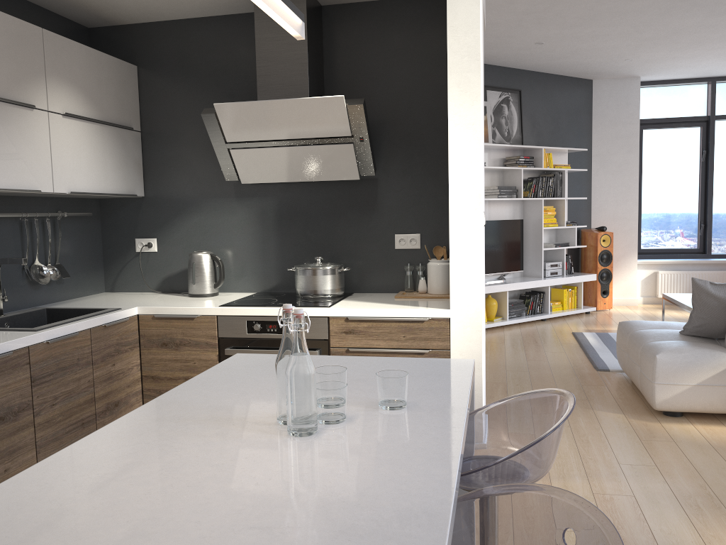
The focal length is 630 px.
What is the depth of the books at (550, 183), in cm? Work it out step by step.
Edges: (551, 173), (551, 197)
Physical size ≈ 29.7 cm
Size in pixels = 197 - 173 = 24 px
Distance from the camera = focal length × physical size / size in pixels = 630 × 29.7 / 24 = 779.6 cm
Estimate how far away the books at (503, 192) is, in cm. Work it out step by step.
Edges: (484, 191), (517, 191)
Physical size ≈ 38.2 cm
Size in pixels = 517 - 484 = 33 px
Distance from the camera = focal length × physical size / size in pixels = 630 × 38.2 / 33 = 729.3 cm
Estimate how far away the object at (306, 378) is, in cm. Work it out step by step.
Edges: (301, 308), (306, 436)
Physical size ≈ 28.9 cm
Size in pixels = √((306 - 301)² + (436 - 308)²) = 128 px
Distance from the camera = focal length × physical size / size in pixels = 630 × 28.9 / 128 = 142.2 cm
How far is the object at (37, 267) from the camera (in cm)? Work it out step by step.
Edges: (37, 213), (41, 284)
Physical size ≈ 38.8 cm
Size in pixels = √((41 - 37)² + (284 - 213)²) = 71 px
Distance from the camera = focal length × physical size / size in pixels = 630 × 38.8 / 71 = 344.3 cm
